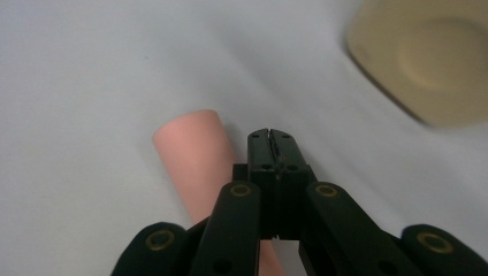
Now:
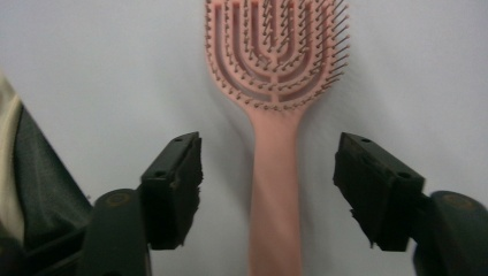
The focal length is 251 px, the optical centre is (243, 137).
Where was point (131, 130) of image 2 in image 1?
out of view
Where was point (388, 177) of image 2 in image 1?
on the gripper
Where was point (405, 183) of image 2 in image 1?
on the gripper
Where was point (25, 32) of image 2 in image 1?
out of view
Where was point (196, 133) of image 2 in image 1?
on the gripper
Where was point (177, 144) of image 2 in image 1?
on the gripper
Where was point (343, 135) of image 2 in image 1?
on the gripper
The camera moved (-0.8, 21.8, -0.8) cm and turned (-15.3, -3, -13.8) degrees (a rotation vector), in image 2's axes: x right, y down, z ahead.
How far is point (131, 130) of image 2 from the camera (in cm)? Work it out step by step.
Same point in image 1: out of view, so can't triangulate
Depth by eye ≈ 13.7 cm
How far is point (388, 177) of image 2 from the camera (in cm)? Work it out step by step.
Same point in image 1: it moves with the camera, so can't triangulate
Depth by eye ≈ 6.9 cm
